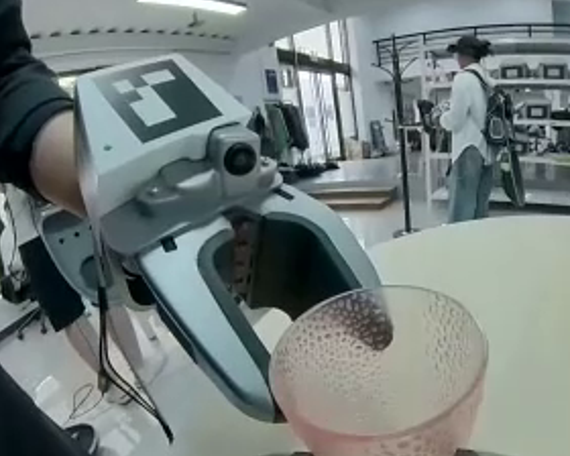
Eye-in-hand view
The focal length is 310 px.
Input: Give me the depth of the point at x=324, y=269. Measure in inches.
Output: approx. 7.0 in
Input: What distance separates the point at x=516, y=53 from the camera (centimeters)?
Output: approx. 254.9 cm
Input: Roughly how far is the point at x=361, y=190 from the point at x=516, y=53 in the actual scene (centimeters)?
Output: approx. 242.9 cm
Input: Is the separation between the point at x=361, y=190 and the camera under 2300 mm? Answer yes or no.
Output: no
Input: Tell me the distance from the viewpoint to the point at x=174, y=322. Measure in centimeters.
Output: approx. 13.4 cm
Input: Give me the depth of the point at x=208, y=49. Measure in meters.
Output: approx. 5.072 m
